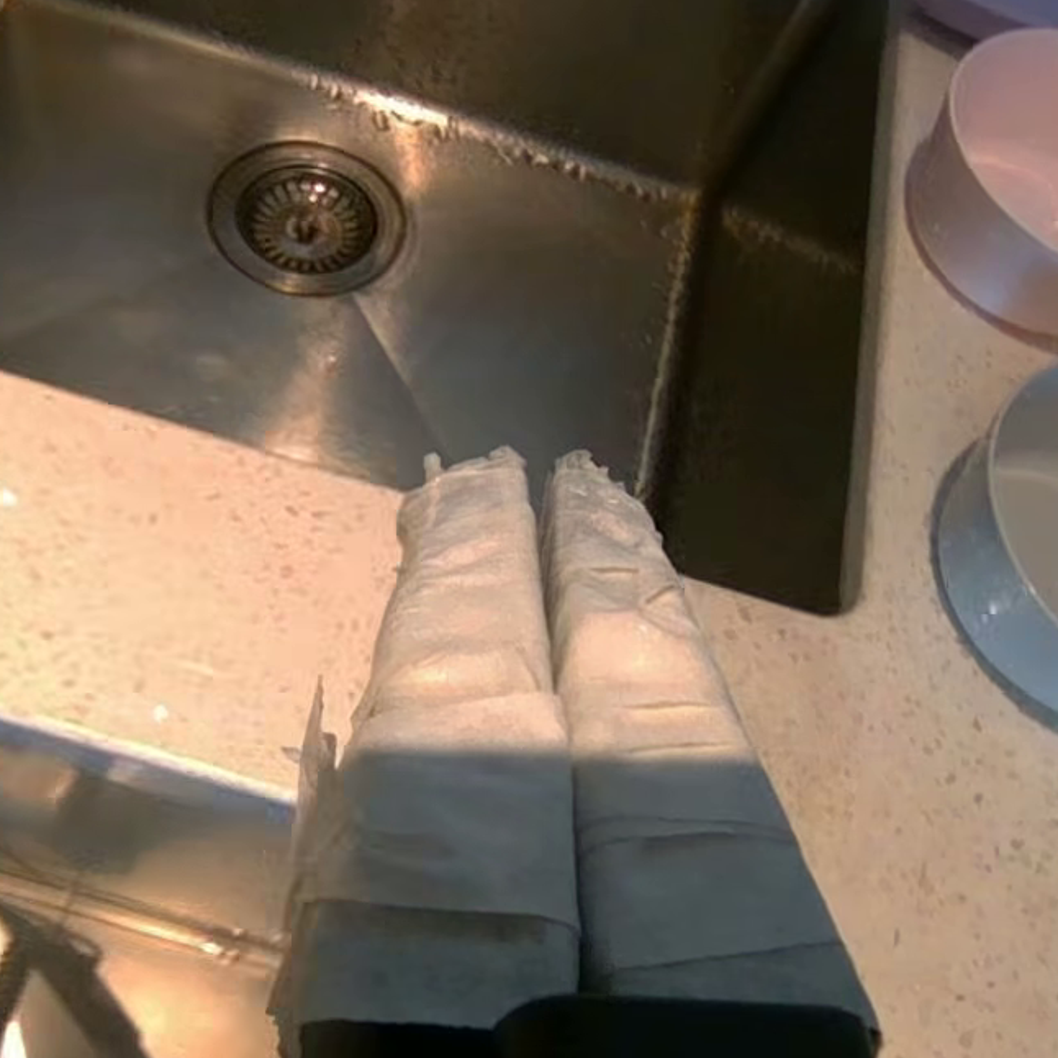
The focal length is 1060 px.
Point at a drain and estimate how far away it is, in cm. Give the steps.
Position in the image: (302, 202)
Opposite edges: (208, 218), (403, 218)
Size in the image = 403 - 208 = 195 px
True size ~ 11.8 cm
Distance = focal length * true size / size in the image = 1060 * 11.8 / 195 = 64.1 cm
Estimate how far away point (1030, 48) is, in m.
0.40
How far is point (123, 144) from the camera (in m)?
0.63
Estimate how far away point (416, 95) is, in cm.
68.1
